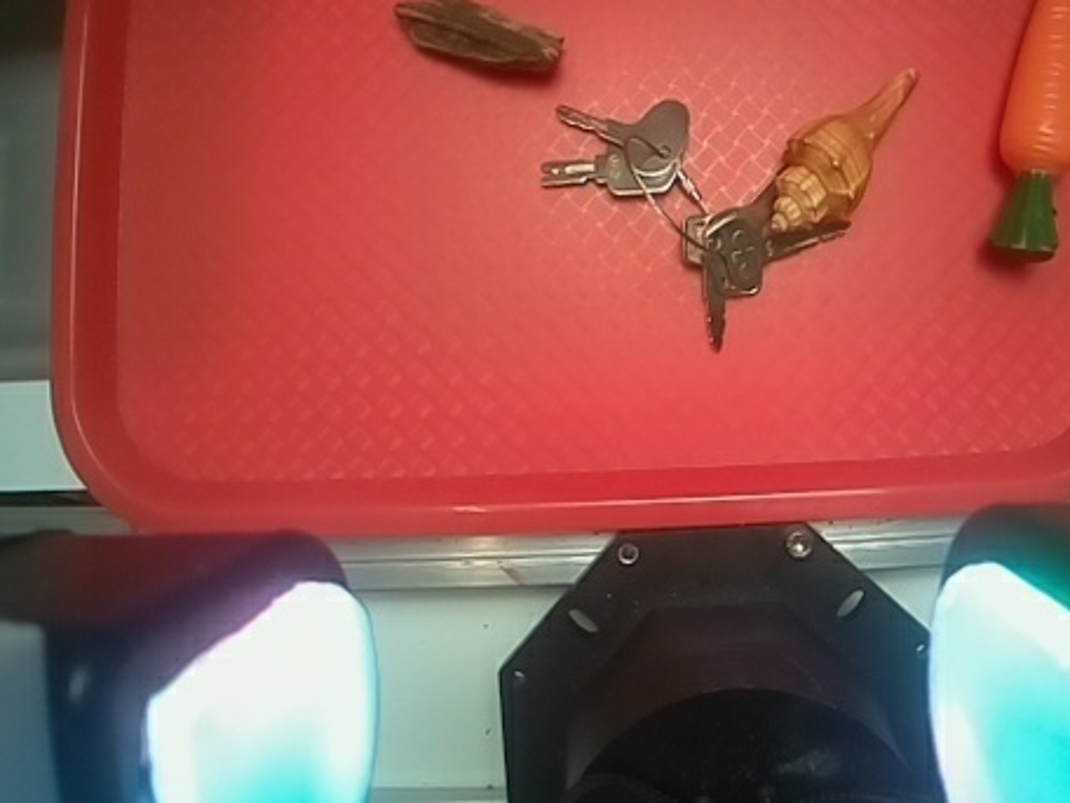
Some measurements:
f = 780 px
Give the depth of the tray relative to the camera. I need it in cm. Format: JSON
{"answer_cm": 29.9}
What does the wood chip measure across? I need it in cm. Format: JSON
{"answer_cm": 2.4}
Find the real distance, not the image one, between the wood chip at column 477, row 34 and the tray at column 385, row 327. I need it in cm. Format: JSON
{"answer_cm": 11.8}
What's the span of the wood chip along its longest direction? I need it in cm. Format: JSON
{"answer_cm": 7.0}
